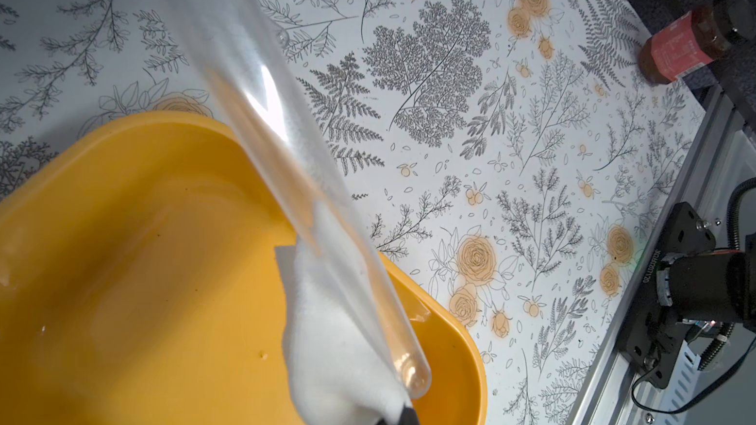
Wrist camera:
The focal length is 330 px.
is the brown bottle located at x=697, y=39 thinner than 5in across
yes
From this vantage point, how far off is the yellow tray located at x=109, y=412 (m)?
about 0.179m
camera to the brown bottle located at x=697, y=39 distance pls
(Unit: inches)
about 13.6in
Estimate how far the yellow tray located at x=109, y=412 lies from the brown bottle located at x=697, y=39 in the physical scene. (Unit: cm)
about 58.2cm
